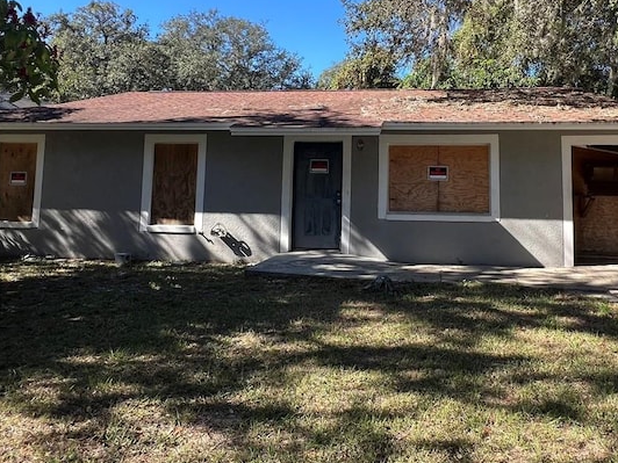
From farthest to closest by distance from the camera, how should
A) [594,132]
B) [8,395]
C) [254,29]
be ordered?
[254,29] > [594,132] > [8,395]

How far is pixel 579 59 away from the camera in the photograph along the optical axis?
1197cm

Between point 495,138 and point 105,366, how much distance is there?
6280mm

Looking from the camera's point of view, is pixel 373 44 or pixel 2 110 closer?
pixel 2 110

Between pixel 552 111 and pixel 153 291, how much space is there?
6305 millimetres

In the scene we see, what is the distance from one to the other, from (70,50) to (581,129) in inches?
967

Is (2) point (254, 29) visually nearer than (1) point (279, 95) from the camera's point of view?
No

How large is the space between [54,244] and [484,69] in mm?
13128

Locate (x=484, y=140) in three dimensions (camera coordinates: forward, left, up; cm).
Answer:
(821, -285, 147)

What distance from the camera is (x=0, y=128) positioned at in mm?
9905

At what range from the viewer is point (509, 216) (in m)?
8.16

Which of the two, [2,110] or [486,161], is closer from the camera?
[486,161]

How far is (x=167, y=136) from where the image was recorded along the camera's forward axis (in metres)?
9.50

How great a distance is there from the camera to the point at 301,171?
9.12 meters

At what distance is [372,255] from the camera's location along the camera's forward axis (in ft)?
28.6

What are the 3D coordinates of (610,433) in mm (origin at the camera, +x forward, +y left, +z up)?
(3016, -1710, -1123)

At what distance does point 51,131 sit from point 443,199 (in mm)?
6950

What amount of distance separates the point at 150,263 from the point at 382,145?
14.0ft

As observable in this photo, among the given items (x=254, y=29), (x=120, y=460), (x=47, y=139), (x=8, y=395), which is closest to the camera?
(x=120, y=460)

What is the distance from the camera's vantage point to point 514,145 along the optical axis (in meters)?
8.04

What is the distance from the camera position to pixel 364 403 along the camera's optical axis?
358 cm

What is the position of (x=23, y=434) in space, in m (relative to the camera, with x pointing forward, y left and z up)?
(3.40, 1.53, -1.07)

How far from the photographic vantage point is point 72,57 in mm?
25713
